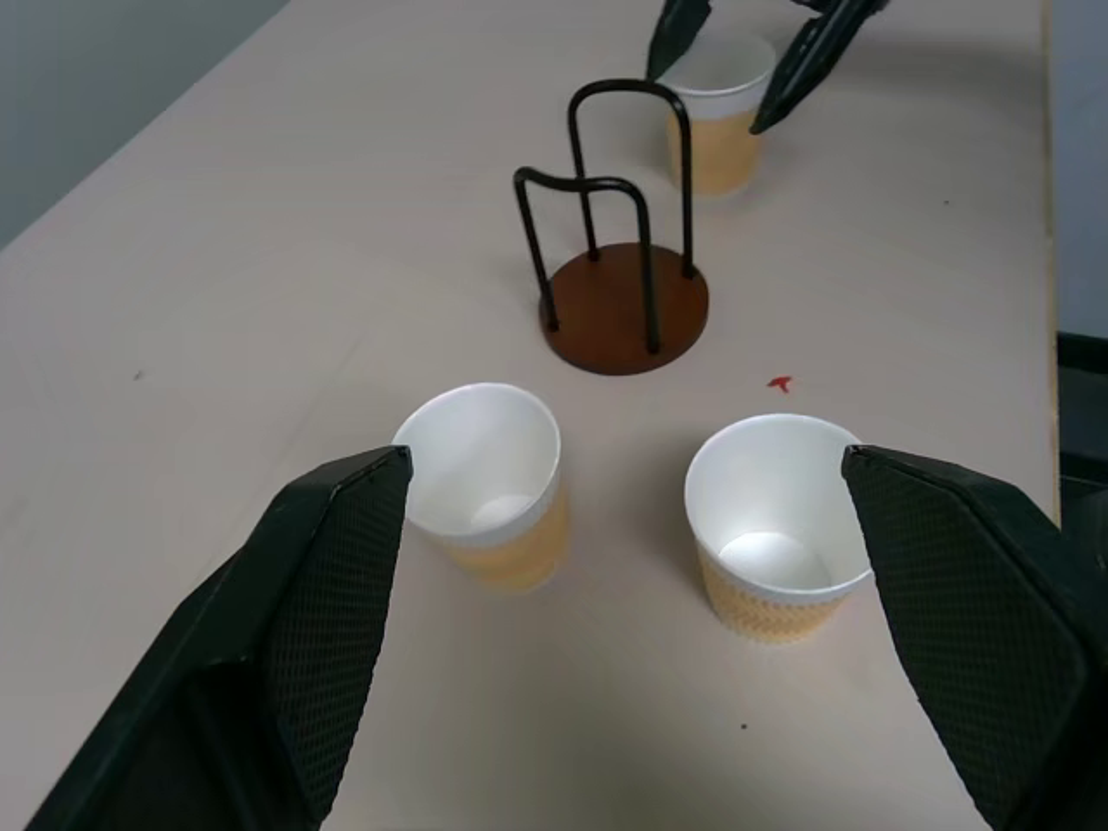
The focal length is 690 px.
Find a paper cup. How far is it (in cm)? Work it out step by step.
Position in the image: (767, 497)
Opposite edges: (766, 417), (787, 639)
Apparent span = sqrt((787 - 766)^2 + (639 - 417)^2) = 223 px
Physical span ≈ 9.1 cm
Distance = focal length * physical span / apparent span = 690 * 9.1 / 223 = 28.2 cm
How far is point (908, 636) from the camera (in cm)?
8.6
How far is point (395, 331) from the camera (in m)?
0.45
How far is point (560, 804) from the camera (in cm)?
27.4
